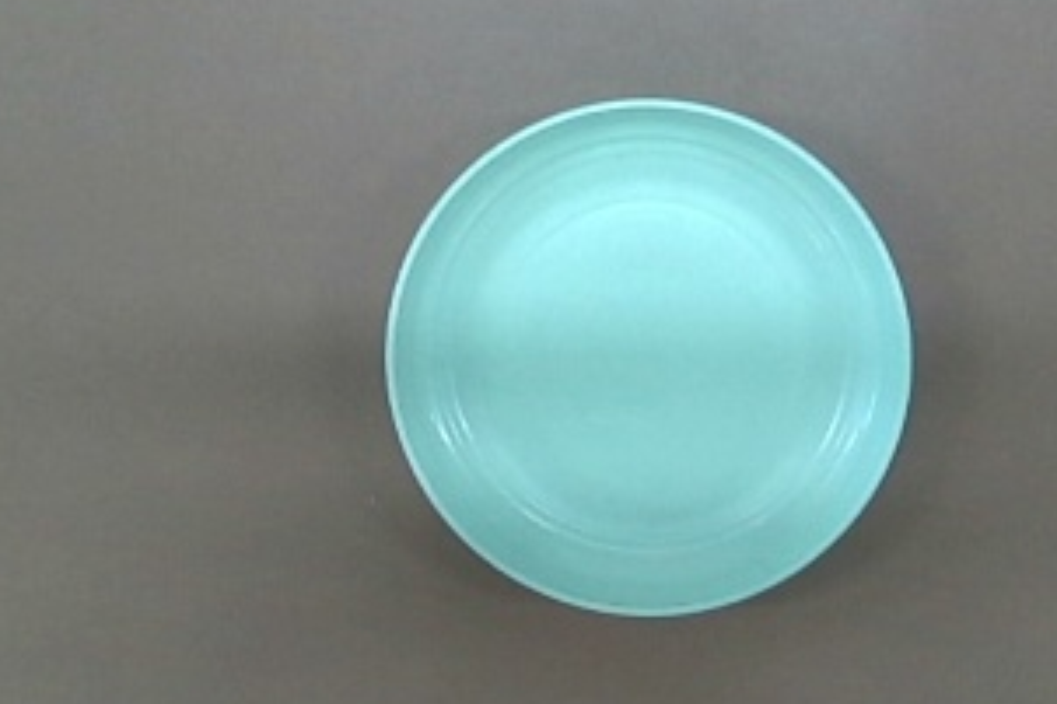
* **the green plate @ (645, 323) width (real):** 196 mm
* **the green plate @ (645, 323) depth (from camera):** 529 mm
